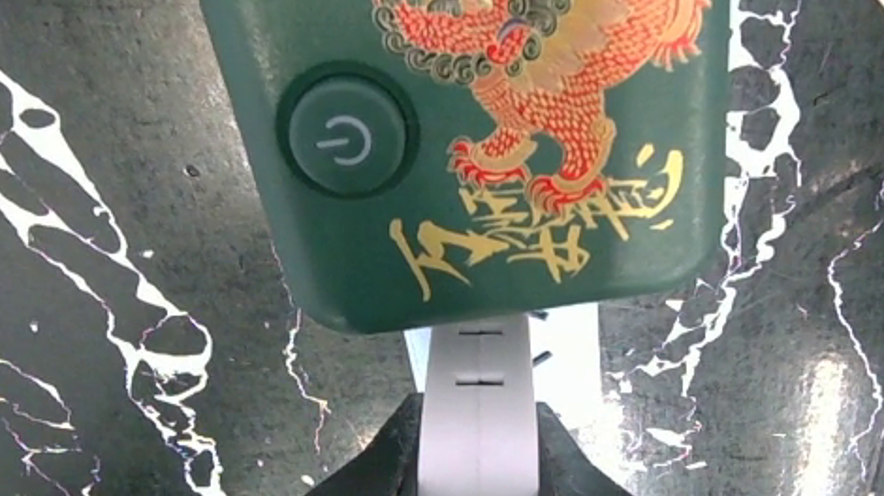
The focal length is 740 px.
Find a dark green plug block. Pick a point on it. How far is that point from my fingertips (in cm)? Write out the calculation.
Where the fingertips would meet: at (486, 410), depth ≈ 14.9 cm
Dark green plug block: at (469, 46), depth ≈ 7.6 cm
Forward = object depth - fingertip depth = 7.6 - 14.9 = -7.3 cm
Right of the fingertips ≈ -0.1 cm
Down from the fingertips ≈ -4.7 cm
Distance = sqrt(forward^2 + right^2 + down^2) = sqrt((-7.3)^2 + (-0.1)^2 + (-4.7)^2) = 8.7 cm
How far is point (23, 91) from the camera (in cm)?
15.8
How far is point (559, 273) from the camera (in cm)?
9.1
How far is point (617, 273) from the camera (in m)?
0.092
